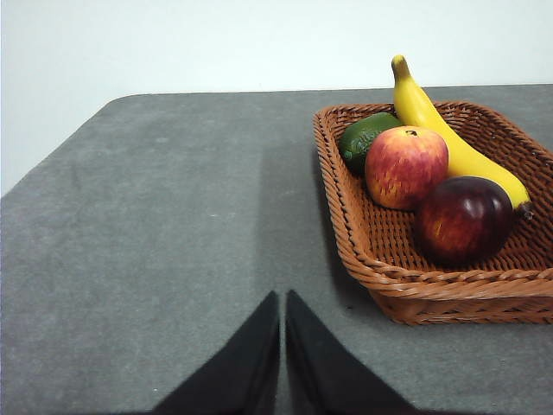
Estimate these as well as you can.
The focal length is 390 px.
<question>The plum at [464, 220] to the wicker basket at [363, 251], how far, in mm? Digits only.</question>
<answer>81</answer>
<question>Tell me the width of the plum in the real world. Measure in mm. Digits only.</question>
<answer>68</answer>
<question>Between the plum and the red-orange fruit, what's closest to the camera?</question>
<answer>plum</answer>
